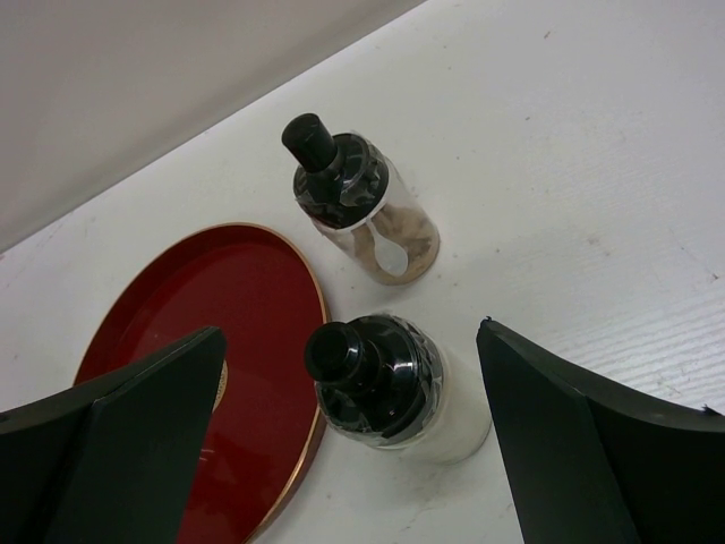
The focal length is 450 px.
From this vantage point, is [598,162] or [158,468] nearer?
[158,468]

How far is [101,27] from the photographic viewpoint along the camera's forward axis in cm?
48.6

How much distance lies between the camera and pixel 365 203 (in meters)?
0.266

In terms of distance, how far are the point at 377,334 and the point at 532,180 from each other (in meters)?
0.200

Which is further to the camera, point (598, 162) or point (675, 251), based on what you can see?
point (598, 162)

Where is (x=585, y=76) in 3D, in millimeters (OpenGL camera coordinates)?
(172, 156, -345)

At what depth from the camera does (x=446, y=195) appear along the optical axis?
358 millimetres

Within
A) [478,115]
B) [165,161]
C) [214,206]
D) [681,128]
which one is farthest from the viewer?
[165,161]

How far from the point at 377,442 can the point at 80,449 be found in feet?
0.453

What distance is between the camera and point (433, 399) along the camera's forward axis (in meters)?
0.197

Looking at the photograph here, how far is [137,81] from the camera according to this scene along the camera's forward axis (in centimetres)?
54.8

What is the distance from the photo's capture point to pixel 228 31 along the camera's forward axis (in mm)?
513

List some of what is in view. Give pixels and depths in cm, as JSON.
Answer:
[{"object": "dark cap", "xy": [397, 384], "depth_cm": 18.9}, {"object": "round red tray", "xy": [244, 295], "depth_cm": 41.4}]

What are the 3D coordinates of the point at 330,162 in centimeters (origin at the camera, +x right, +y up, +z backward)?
(-2.0, 6.5, -25.7)

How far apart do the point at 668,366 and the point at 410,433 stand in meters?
0.153

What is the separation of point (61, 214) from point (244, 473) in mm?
609

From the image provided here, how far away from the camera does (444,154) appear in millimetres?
377

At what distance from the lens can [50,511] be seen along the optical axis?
0.069 meters
